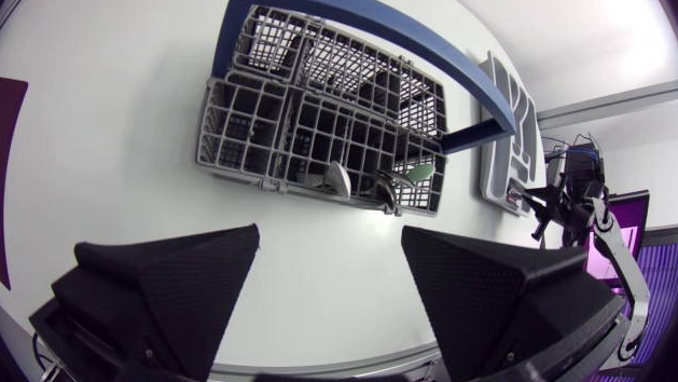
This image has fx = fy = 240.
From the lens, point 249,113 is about 6 in away.
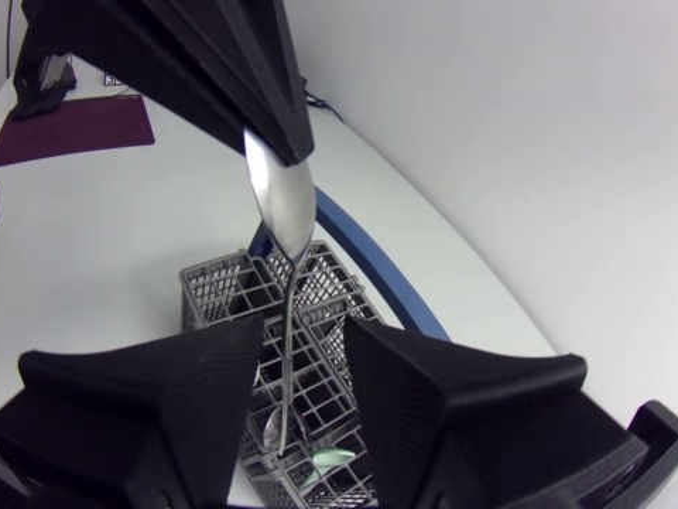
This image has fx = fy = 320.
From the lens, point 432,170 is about 30 in away.
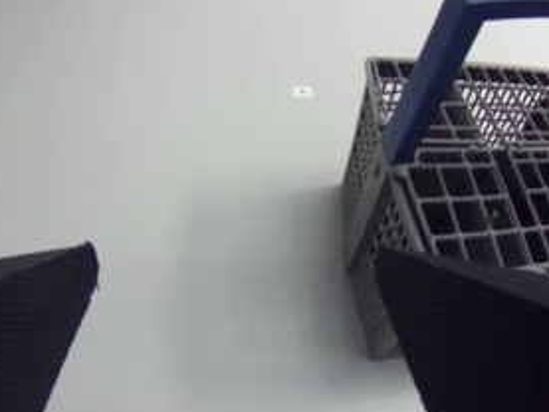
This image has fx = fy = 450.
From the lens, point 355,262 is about 11 in away.
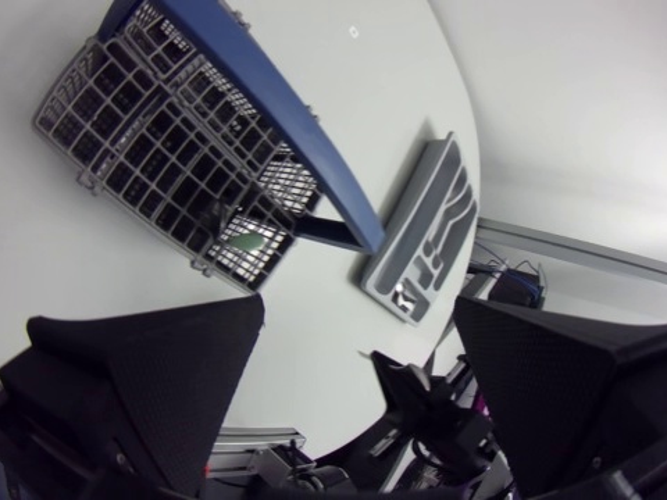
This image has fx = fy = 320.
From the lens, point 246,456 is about 16 in away.
